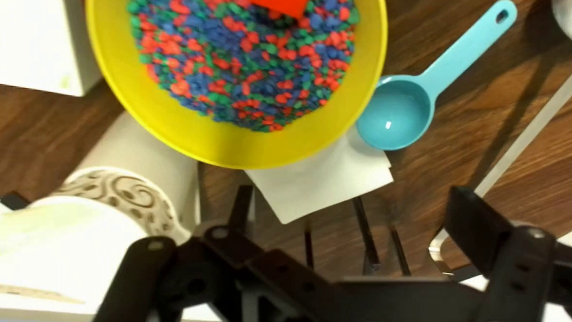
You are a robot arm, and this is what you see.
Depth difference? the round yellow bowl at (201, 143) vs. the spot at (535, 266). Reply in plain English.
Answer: With the spot at (535, 266) set to zero depth, the round yellow bowl at (201, 143) sits at 17.1 cm.
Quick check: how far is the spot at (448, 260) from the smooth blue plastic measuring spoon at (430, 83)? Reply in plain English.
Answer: The straight-line distance between the spot at (448, 260) and the smooth blue plastic measuring spoon at (430, 83) is 26.1 cm.
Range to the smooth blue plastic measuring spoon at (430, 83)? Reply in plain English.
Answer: The estimated depth of the smooth blue plastic measuring spoon at (430, 83) from the camera is 26.6 cm.
